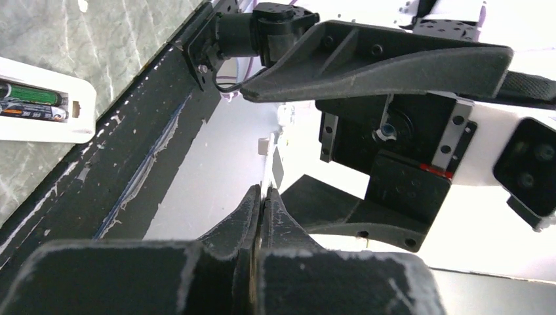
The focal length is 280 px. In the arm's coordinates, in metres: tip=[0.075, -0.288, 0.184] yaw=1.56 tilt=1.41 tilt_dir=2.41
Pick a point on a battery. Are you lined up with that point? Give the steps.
Battery: pixel (16, 92)
Going straight down, the gripper lands at: (21, 179)
Gap right in the image ≈ -0.016 m
Gap up in the image ≈ 0.056 m
Image right, in the arm's axes = (cos(yaw), sin(yaw)) = (cos(1.56), sin(1.56)) = (0.011, 1.000)
Image up, in the arm's axes = (-sin(yaw), cos(yaw)) = (-1.000, 0.011)
Move = gap right × image right + gap up × image up = -0.016 × (0.011, 1.000) + 0.056 × (-1.000, 0.011) = (-0.056, -0.015) m
New position = tip + move = (0.075, -0.288) + (-0.056, -0.015) = (0.019, -0.303) m
Length of the move = √((-0.056)² + (-0.015)²) = 0.058 m
Lined up (within 0.02 m)? 0.058 ≥ 0.02, so no
